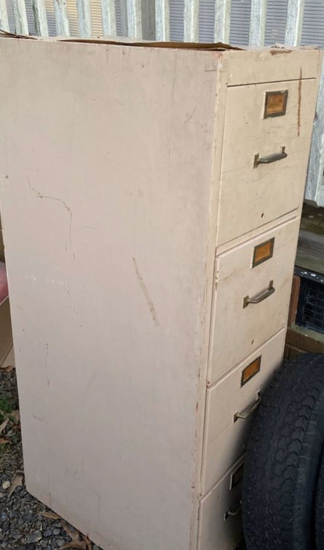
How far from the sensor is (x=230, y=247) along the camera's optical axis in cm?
149

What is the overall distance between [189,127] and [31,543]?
1.84m

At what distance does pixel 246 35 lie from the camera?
2527 mm

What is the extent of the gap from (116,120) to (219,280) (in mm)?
524

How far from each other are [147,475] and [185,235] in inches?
35.8

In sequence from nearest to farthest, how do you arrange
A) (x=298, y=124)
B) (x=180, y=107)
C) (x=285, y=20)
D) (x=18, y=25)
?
(x=180, y=107), (x=298, y=124), (x=285, y=20), (x=18, y=25)

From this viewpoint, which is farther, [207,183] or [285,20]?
[285,20]

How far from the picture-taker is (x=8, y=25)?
331cm

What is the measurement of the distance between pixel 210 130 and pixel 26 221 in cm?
84

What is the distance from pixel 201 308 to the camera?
148 centimetres

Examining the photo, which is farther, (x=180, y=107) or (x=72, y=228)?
(x=72, y=228)

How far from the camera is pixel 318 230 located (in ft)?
7.94

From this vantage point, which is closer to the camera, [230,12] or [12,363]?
[230,12]

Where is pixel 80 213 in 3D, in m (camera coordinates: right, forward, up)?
(-0.26, 1.67, 0.19)

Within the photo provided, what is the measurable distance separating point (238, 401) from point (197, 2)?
68.2 inches

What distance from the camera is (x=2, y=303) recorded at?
10.4 feet

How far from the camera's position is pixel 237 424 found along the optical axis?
1.84 metres

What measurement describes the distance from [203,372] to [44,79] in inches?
38.9

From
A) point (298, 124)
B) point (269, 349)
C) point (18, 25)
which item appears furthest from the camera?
point (18, 25)

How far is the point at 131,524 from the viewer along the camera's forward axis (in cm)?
200

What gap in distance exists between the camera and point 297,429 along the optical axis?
1.71m

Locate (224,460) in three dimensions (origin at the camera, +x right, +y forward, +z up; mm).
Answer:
(212, 1824, -631)

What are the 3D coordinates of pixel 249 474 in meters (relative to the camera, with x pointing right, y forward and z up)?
(0.29, 1.77, -0.66)
